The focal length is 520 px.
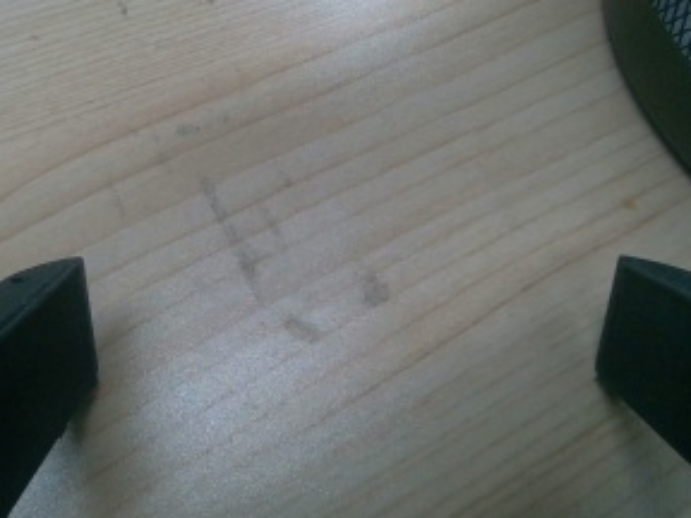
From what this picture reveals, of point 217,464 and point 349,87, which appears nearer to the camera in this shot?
point 217,464

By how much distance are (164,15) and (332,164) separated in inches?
2.67

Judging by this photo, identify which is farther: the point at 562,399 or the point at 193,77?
the point at 193,77

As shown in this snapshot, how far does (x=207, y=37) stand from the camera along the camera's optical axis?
0.457ft

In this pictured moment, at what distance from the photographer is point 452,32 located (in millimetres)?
147

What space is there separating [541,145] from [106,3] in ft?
0.411

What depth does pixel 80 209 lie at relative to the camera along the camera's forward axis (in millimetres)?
116

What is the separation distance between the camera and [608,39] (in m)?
0.151

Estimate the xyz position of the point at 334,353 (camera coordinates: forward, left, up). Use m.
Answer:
(0.109, 0.003, -0.020)

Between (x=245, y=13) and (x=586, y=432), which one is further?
(x=245, y=13)

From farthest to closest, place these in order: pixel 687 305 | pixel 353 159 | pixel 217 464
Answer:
1. pixel 353 159
2. pixel 217 464
3. pixel 687 305

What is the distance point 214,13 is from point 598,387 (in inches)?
5.27

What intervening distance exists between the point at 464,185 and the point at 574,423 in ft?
0.185

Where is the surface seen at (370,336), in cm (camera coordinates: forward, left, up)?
(11.1, -0.5, -1.6)

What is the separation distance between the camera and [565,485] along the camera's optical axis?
104 mm

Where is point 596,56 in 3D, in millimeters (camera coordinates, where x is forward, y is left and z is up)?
(148, -68, 56)

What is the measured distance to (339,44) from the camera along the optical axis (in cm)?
14.2

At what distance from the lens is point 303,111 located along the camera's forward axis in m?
0.132

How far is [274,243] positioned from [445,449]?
55mm

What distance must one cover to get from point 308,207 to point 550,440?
6.9cm

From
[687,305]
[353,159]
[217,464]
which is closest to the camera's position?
[687,305]

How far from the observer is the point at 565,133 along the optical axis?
0.137 metres

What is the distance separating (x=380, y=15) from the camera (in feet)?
0.484
